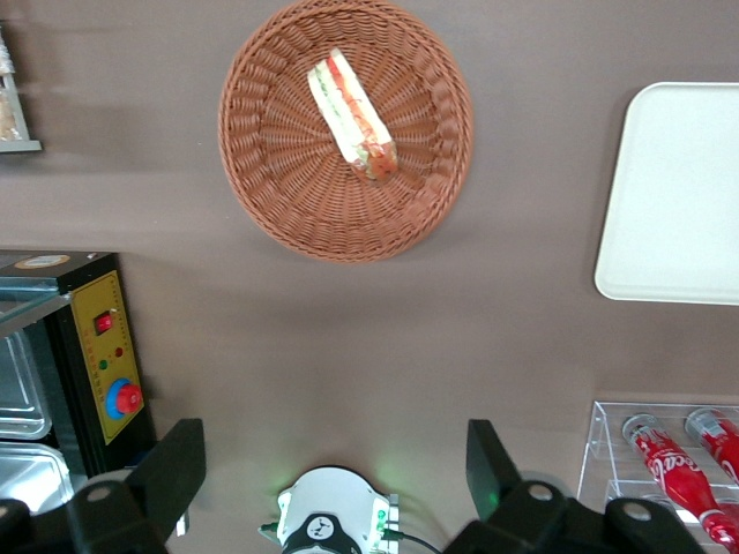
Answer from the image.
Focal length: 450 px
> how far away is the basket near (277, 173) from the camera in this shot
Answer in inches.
22.6 inches.
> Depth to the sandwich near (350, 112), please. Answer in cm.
46.0 centimeters.
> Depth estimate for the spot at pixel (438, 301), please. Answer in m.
0.626 meters.
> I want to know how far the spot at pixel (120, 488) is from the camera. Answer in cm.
10.9 centimeters.
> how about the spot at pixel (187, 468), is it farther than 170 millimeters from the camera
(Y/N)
N.
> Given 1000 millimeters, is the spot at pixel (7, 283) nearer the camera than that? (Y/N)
Y.
